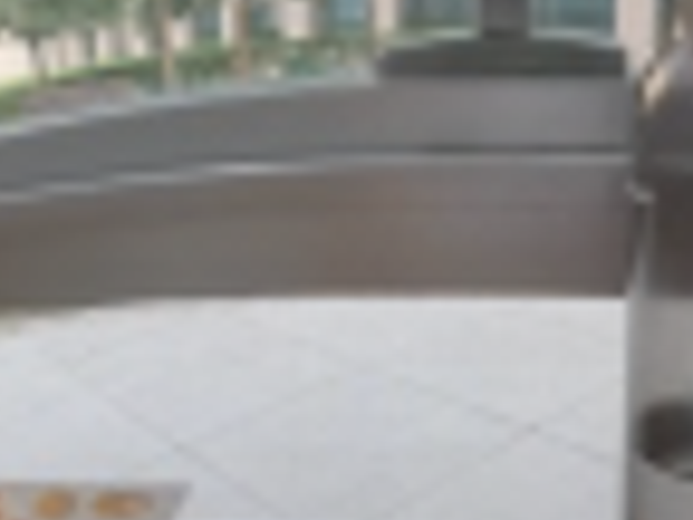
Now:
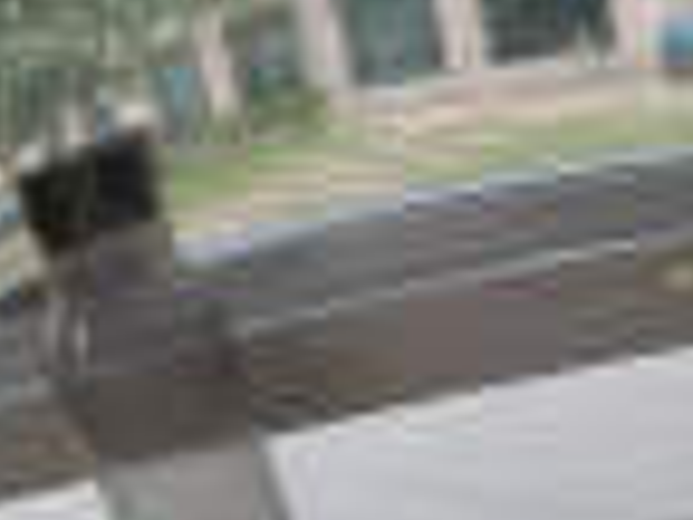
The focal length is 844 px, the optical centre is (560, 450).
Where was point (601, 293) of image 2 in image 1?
out of view
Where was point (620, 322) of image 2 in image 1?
out of view
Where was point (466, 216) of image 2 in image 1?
out of view
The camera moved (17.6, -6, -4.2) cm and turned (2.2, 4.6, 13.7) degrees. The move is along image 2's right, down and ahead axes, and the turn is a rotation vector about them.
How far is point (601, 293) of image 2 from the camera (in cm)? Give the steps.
In image 1: out of view, so can't triangulate
Estimated depth ≈ 41.2 cm
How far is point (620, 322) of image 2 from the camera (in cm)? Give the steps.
In image 1: out of view, so can't triangulate
Estimated depth ≈ 43.3 cm
